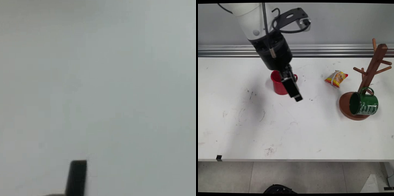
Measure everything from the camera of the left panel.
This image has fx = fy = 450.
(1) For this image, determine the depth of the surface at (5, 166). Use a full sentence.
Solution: From where the picture was taken, the surface at (5, 166) is about 409 millimeters away.
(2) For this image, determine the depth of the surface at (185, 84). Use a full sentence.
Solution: From where the picture was taken, the surface at (185, 84) is about 444 millimeters away.
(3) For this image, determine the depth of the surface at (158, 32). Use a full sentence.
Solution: From where the picture was taken, the surface at (158, 32) is about 447 millimeters away.
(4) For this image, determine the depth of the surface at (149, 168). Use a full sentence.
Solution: From where the picture was taken, the surface at (149, 168) is about 428 millimeters away.
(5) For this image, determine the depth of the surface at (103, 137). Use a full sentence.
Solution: From where the picture was taken, the surface at (103, 137) is about 425 millimeters away.
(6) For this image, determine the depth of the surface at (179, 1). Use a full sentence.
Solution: From where the picture was taken, the surface at (179, 1) is about 454 millimeters away.
